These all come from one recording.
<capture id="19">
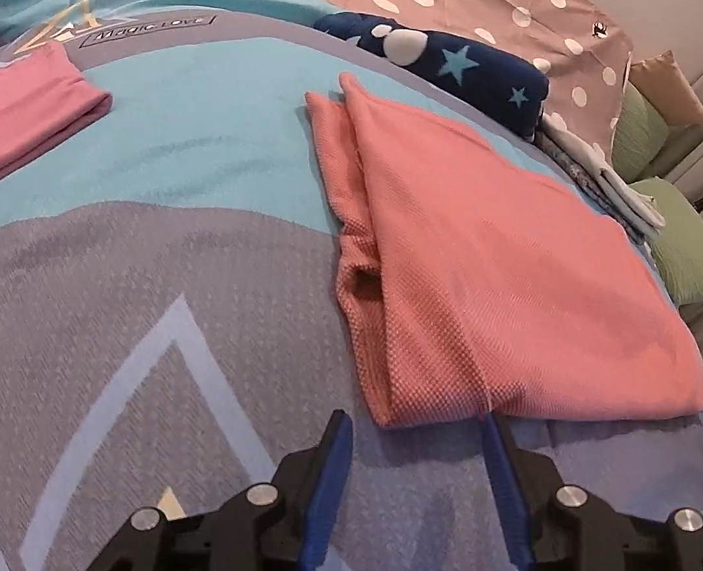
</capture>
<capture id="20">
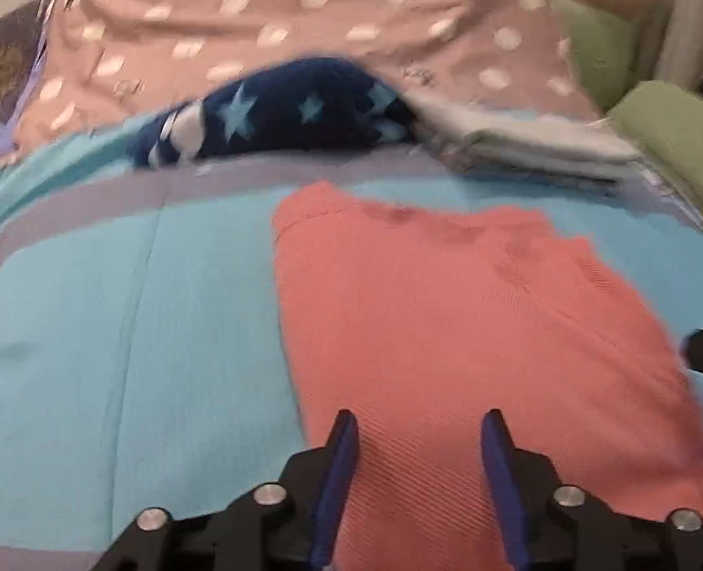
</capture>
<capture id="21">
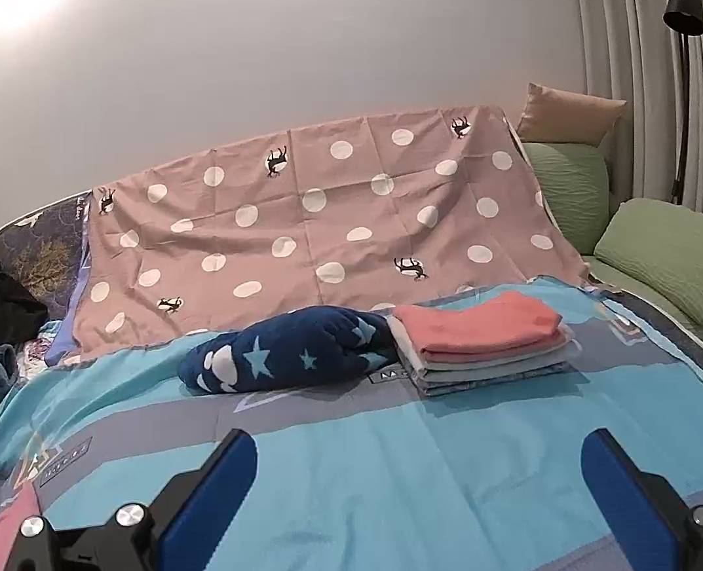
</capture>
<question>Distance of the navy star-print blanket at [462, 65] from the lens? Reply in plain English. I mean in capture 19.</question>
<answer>It's roughly 46.6 cm from the lens.</answer>
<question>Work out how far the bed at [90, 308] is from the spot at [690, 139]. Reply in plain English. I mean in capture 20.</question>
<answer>Roughly 121.0 cm in a straight line.</answer>
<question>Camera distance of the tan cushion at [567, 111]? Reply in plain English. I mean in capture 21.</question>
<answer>116.3 cm, roughly.</answer>
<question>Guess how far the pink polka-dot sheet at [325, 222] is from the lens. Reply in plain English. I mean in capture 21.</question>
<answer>The pink polka-dot sheet at [325, 222] sits about 112.7 cm away.</answer>
